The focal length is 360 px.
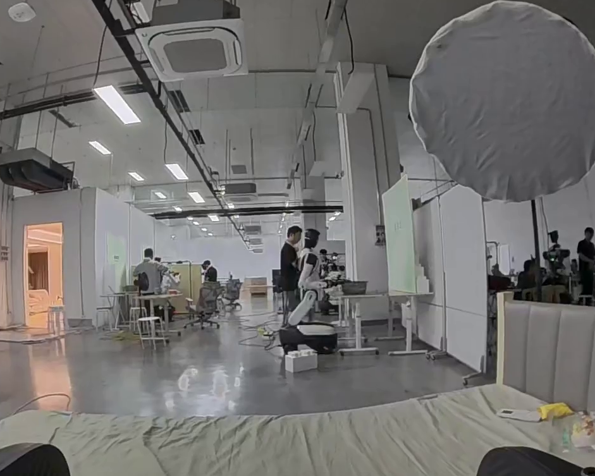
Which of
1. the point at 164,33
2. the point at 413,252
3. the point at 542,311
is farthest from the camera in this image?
the point at 413,252

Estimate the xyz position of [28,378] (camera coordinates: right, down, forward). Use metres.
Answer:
(-2.890, 1.465, 2.943)

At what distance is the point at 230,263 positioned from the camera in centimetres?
779.0

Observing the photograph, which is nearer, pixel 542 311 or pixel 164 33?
pixel 542 311

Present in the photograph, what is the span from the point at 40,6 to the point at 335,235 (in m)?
7.299

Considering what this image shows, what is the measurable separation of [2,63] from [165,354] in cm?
624.3

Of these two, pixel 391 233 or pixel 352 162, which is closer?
pixel 391 233

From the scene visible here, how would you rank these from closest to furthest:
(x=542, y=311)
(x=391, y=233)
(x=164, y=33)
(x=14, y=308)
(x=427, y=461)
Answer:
(x=427, y=461)
(x=542, y=311)
(x=164, y=33)
(x=391, y=233)
(x=14, y=308)

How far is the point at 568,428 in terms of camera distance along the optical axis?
0.761 m

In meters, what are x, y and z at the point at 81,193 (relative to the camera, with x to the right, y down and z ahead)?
(-4.576, -1.034, 6.753)

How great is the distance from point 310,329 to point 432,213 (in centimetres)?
199.6

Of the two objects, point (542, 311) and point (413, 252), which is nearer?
point (542, 311)

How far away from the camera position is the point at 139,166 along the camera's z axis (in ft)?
25.919

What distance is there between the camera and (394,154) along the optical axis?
660.8 centimetres

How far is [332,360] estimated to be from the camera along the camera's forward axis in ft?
12.992

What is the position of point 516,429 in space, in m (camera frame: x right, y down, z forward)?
(0.673, 0.556, 0.855)

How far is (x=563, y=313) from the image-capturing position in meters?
0.976

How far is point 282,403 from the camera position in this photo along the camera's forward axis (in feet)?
8.637

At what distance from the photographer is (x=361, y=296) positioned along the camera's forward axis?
4.416 meters

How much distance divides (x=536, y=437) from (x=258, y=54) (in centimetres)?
699.2

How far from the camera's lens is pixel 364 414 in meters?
1.143

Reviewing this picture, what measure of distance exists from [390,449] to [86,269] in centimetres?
724.0

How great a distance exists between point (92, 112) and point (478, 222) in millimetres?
7546
